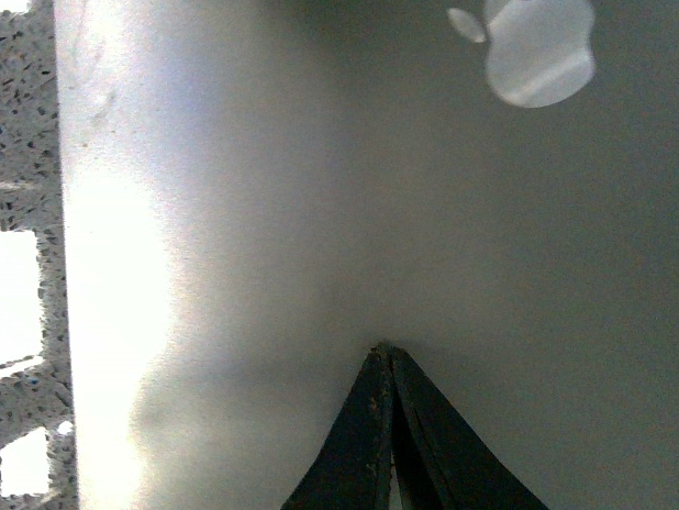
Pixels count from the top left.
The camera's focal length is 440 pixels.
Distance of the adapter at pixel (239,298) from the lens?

can't see any adapter

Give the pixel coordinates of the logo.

(537,51)

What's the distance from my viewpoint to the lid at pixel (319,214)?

about 3.9 inches

